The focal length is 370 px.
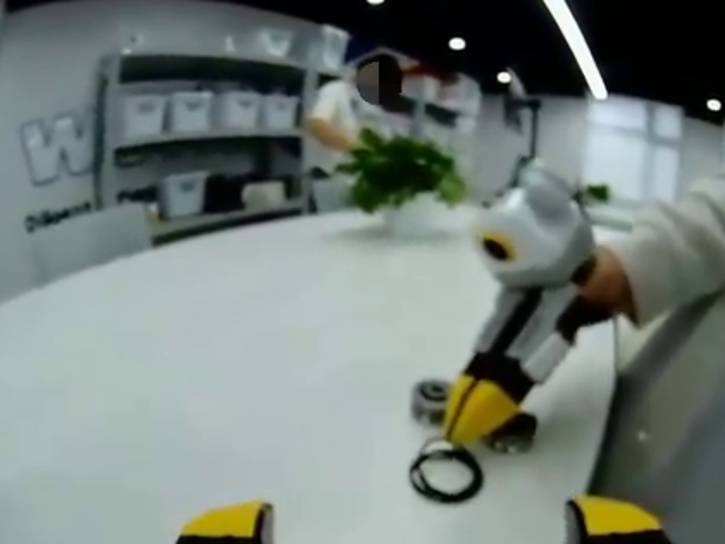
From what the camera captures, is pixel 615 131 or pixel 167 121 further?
pixel 615 131

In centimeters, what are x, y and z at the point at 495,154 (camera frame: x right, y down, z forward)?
(170.3, -163.5, 450.2)

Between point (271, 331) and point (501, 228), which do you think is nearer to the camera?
point (501, 228)

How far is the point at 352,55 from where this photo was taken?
3269 millimetres

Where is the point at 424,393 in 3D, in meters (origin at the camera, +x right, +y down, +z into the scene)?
(0.048, 0.094, 0.271)

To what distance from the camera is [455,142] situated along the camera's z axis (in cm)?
425.8

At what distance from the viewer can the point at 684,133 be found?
3034mm

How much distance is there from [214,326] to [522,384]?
386mm

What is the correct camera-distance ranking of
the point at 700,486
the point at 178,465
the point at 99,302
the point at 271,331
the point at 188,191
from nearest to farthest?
the point at 700,486, the point at 178,465, the point at 271,331, the point at 99,302, the point at 188,191

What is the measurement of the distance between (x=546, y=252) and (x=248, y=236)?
3.232 ft

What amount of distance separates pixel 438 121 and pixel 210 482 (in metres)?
4.358

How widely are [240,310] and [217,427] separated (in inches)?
10.06

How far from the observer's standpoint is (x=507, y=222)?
22.5cm

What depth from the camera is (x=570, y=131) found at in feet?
13.329

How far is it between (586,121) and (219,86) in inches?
168.91

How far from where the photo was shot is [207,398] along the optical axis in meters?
0.298

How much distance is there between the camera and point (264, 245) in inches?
37.12

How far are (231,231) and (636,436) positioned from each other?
3.982ft

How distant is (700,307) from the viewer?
24.2cm

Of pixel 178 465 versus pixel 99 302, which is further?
pixel 99 302

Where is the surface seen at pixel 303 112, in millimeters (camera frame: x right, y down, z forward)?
(-455, -1191, 2523)

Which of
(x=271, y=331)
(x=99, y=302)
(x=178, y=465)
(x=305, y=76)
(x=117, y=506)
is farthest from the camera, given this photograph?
(x=305, y=76)

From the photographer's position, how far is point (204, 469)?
0.215m
